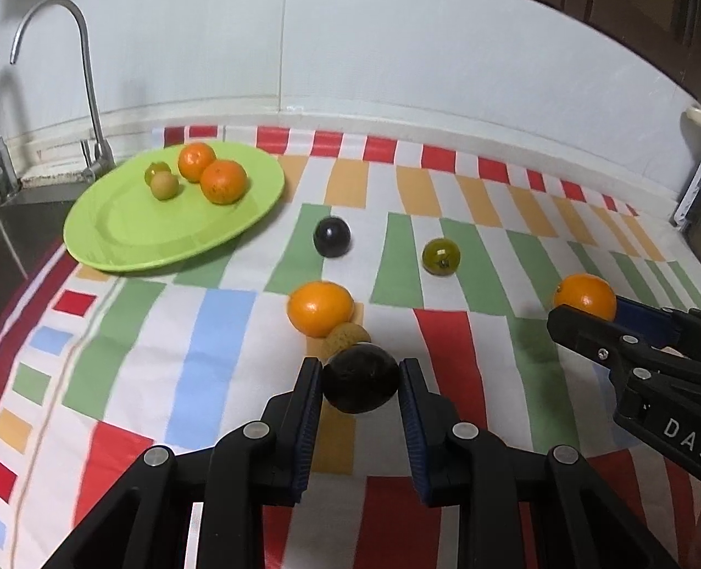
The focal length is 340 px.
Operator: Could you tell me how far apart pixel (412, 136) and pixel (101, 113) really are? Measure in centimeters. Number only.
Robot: 46.1
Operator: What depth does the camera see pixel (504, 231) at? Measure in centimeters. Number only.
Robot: 30.0
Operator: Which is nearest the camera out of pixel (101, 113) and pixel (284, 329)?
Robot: pixel (284, 329)
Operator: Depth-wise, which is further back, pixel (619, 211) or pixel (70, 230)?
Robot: pixel (619, 211)
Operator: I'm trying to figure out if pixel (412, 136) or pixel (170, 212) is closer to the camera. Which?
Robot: pixel (170, 212)
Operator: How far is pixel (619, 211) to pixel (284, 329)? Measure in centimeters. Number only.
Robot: 50.3
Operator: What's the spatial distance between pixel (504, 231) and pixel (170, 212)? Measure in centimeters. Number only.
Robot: 31.2
